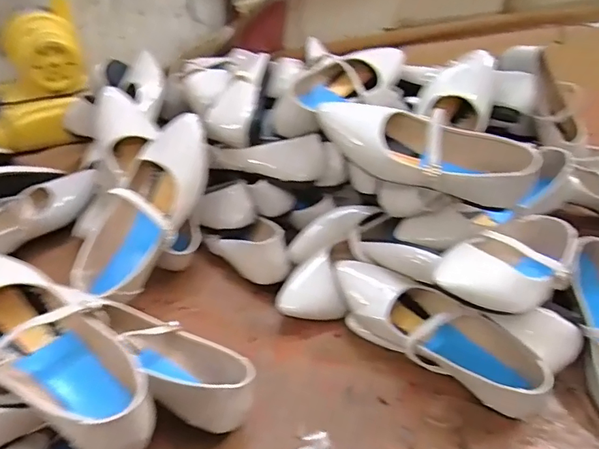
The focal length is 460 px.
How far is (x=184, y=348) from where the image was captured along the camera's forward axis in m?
0.50

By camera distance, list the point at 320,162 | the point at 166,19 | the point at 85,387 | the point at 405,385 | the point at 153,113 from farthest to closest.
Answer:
the point at 166,19, the point at 153,113, the point at 320,162, the point at 405,385, the point at 85,387

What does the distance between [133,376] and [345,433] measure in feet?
0.79

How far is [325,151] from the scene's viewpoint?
631 mm

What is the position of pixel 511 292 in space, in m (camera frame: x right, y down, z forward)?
(0.206, 0.066, 0.447)

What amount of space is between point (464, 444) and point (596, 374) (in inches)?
7.11

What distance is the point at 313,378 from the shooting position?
1.726 ft

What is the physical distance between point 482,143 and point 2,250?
640 mm

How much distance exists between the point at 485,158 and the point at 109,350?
17.64 inches

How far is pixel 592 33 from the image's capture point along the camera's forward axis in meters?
1.89

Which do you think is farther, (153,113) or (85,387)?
(153,113)

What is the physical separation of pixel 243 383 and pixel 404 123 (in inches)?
14.23

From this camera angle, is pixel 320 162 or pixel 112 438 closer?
pixel 112 438

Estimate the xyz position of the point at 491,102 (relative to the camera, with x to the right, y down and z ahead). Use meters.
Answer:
(0.269, -0.172, 0.647)

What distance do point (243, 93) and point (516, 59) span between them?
43.9 centimetres

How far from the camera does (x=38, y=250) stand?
25.38 inches

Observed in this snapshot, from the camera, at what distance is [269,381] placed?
1.695ft

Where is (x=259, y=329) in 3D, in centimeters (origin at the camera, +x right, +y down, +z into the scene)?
(-5.0, 13.2, 57.6)

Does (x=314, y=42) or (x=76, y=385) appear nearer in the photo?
(x=76, y=385)

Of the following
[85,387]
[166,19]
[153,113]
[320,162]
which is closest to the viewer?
[85,387]

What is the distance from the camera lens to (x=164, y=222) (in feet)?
1.81

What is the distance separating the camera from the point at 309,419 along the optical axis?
0.49 metres

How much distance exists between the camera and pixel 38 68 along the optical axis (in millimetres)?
811
